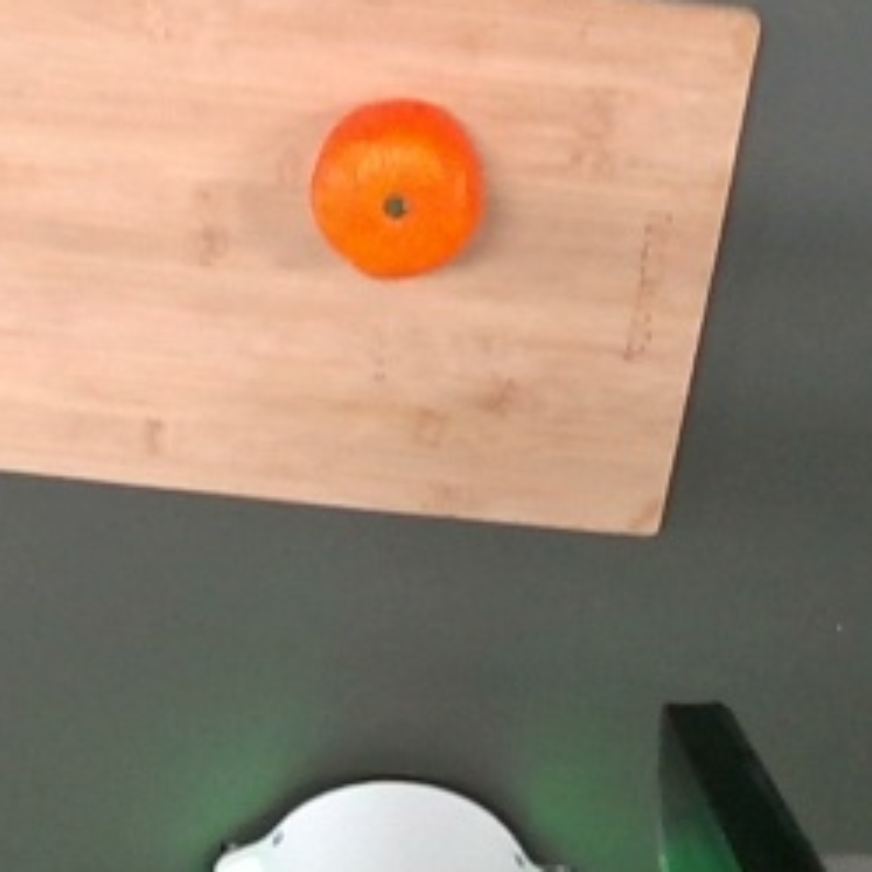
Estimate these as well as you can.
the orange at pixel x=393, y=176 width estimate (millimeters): 63
